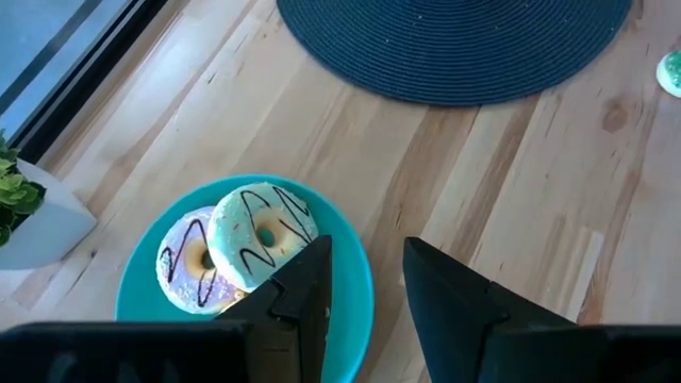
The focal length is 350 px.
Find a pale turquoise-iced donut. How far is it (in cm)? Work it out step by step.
Pixel: (261, 223)
Endpoints: (215, 264), (295, 195)
Apparent size = sqrt((295 - 215)**2 + (264 - 195)**2) = 106 px
Physical size ~ 7.9 cm
Distance from the camera = focal length * physical size / apparent size = 350 * 7.9 / 106 = 26.1 cm
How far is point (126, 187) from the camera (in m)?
0.32
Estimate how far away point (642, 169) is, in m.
0.29
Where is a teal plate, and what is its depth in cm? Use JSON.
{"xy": [143, 304], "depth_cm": 26.8}
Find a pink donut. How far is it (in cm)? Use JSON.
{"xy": [199, 292], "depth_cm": 25.4}
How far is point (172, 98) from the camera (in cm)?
34.5
